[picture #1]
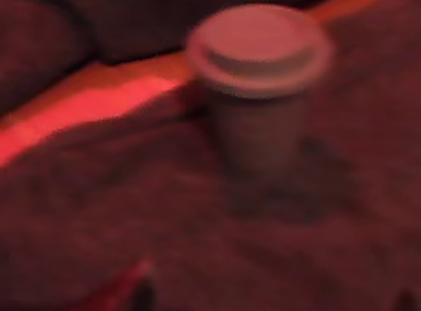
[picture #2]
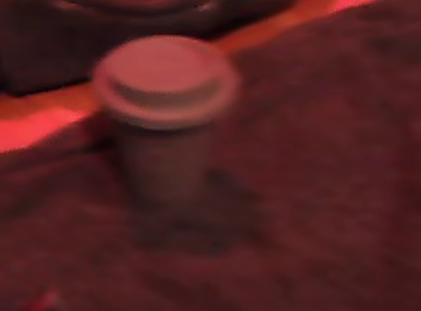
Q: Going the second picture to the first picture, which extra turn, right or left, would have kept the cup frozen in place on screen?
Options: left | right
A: right
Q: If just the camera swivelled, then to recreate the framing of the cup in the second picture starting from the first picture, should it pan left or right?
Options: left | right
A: right
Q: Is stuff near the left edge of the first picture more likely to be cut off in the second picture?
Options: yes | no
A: yes
